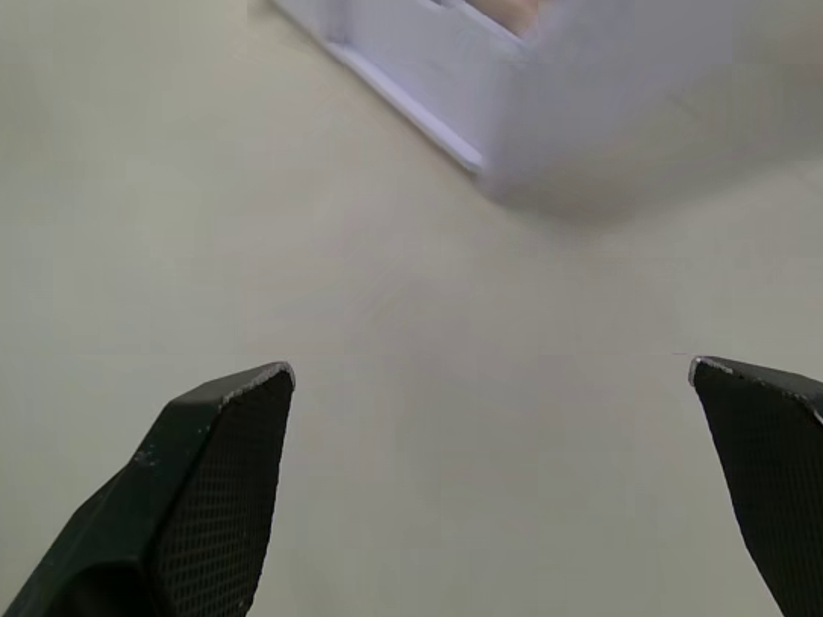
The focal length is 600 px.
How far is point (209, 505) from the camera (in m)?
0.067
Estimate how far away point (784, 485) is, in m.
0.076
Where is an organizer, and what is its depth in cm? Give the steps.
Location: (617, 38)
Edges: (496, 8), (496, 196)
Size in the image = 196 - 8 = 188 px
Physical size ≈ 7.1 cm
Distance = focal length × physical size / size in the image = 600 × 7.1 / 188 = 22.7 cm
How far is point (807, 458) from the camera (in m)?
0.071
